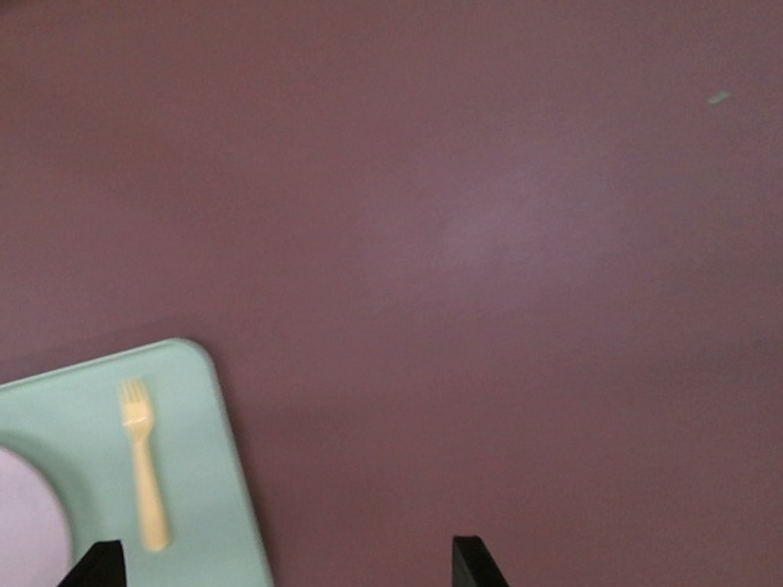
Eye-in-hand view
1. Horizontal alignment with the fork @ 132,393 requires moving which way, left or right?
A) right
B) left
B)
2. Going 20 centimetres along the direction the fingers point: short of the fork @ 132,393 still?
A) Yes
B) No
A)
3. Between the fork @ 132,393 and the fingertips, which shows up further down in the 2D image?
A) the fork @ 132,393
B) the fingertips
B)
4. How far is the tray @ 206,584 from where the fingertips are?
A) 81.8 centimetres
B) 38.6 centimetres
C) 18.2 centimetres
B)
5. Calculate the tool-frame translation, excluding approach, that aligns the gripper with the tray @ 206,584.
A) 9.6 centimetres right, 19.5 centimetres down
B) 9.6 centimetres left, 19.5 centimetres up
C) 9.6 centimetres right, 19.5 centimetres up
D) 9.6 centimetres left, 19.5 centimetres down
D)
